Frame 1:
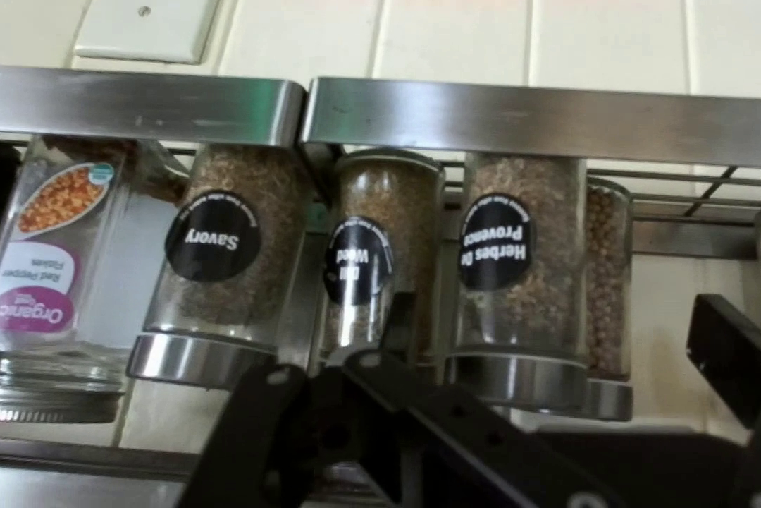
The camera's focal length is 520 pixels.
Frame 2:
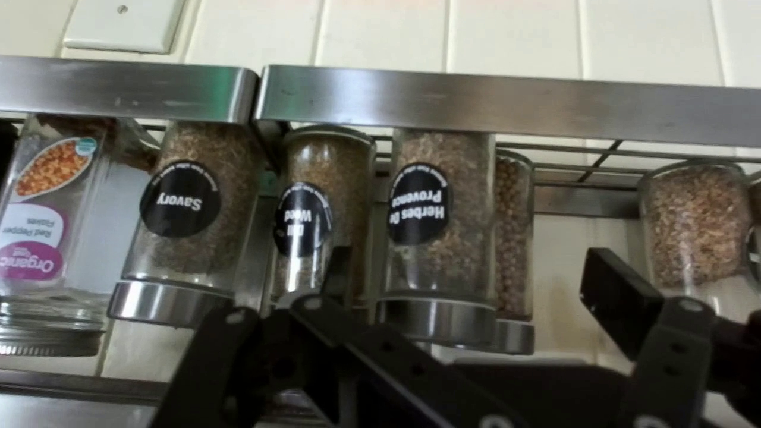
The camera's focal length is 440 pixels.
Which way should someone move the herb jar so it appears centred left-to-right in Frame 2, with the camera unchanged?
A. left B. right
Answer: B
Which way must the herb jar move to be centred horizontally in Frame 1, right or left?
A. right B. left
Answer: A
